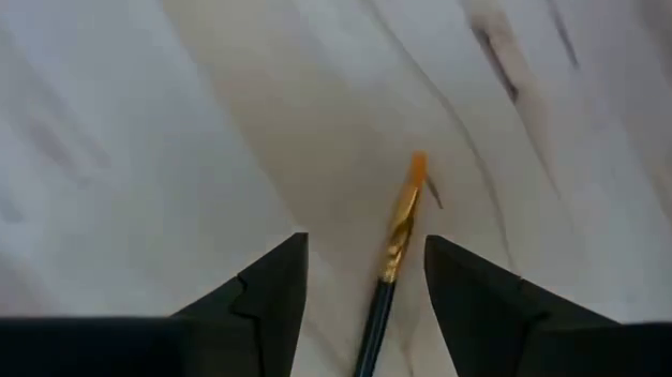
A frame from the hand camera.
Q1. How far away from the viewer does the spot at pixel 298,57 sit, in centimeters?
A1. 10.7 cm

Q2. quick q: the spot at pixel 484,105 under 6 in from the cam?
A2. yep

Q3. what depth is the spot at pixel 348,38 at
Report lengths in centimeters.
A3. 10.5 cm

